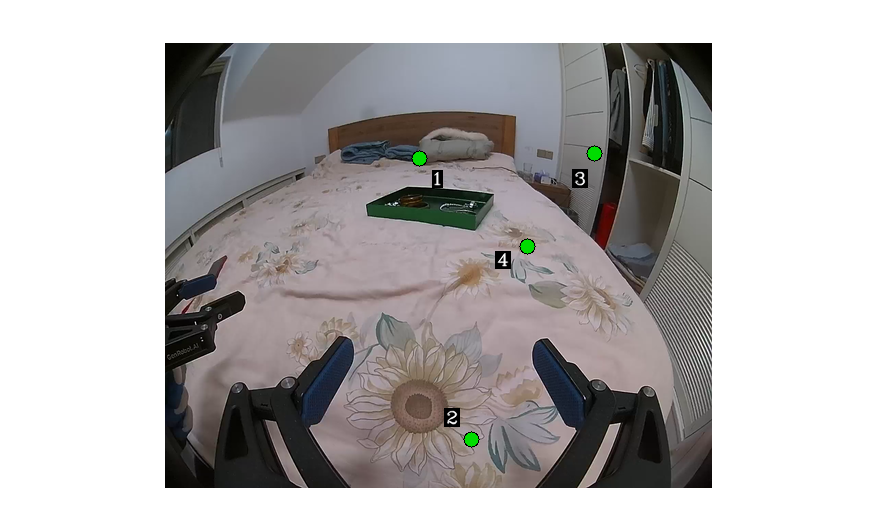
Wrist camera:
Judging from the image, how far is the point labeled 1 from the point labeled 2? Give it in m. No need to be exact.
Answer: 1.56
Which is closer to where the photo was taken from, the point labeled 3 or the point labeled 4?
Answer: point labeled 4
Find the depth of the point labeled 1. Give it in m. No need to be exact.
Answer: 1.34
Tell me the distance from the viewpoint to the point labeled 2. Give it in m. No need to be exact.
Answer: 0.13
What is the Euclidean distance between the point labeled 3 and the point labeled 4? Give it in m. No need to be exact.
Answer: 1.41
